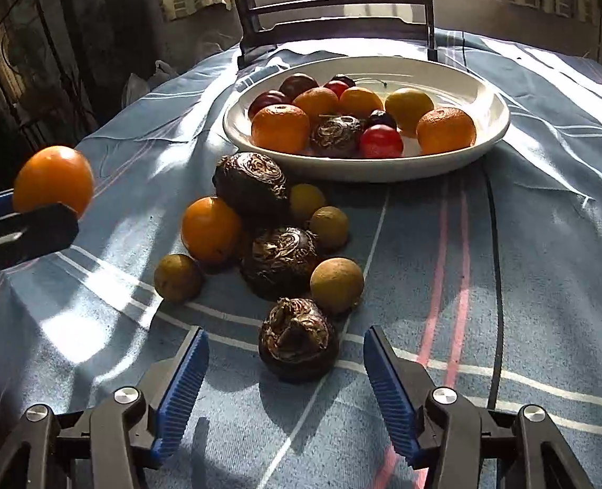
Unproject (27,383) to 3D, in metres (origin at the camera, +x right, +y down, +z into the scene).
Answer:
(-0.156, 0.080, 0.123)

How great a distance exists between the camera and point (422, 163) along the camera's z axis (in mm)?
175

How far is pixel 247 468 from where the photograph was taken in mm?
98

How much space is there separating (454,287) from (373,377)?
0.07 meters

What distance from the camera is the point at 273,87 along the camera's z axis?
33.4 cm

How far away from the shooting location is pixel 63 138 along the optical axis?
2.03 meters

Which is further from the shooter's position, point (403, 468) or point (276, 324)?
point (276, 324)

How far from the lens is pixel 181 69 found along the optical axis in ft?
4.41

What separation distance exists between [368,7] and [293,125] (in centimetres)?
114.4

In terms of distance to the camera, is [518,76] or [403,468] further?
[518,76]

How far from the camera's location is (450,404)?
0.234 ft

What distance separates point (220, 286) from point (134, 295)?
58 millimetres

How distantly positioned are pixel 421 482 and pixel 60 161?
0.585 ft

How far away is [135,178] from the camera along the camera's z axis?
0.29 m

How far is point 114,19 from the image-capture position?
116.1 centimetres

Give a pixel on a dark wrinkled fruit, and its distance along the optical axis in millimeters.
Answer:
(252,183), 173 millimeters

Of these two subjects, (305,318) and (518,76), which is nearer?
(305,318)

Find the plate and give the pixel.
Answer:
(490,122)

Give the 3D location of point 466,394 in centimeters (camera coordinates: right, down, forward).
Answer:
(6.7, 6.0, 10.9)
